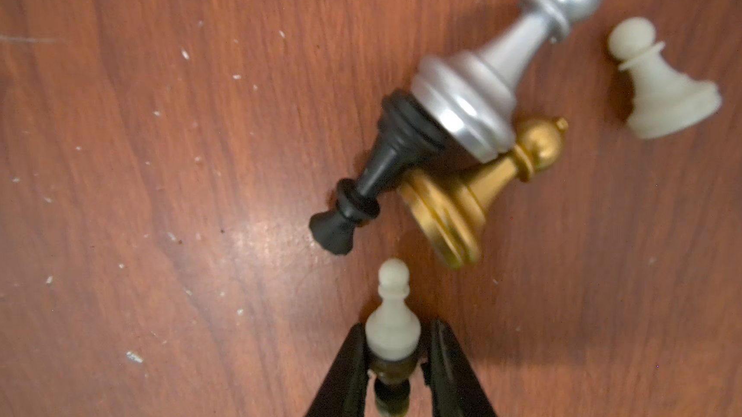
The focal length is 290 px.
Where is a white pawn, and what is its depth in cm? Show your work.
Position in the image: (674, 101)
Opposite edges: (643, 18), (680, 129)
Size in pixels = sqrt((680 - 643)^2 + (129 - 18)^2) = 117 px
True size ≈ 2.4 cm
Depth = focal length * true size / size in pixels = 290 * 2.4 / 117 = 5.9 cm
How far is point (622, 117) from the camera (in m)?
0.074
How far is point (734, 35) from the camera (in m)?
0.068
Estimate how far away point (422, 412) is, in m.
0.103
